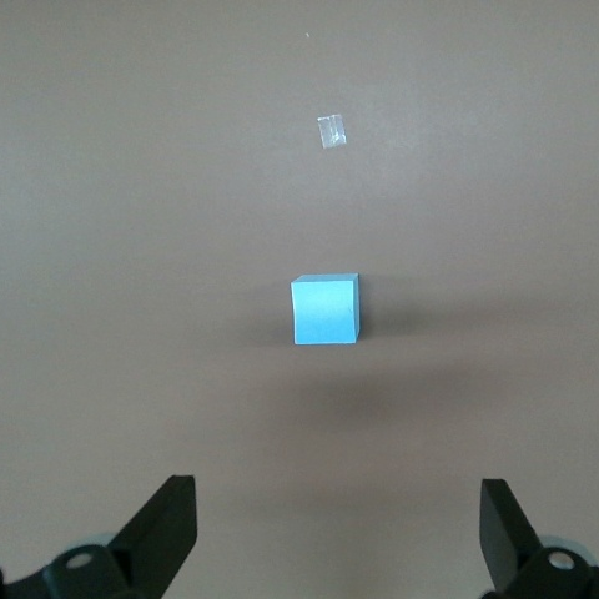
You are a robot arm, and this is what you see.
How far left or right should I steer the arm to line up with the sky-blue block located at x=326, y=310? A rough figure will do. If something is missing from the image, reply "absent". Left: 0.03 m
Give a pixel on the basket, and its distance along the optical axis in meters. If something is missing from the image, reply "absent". absent
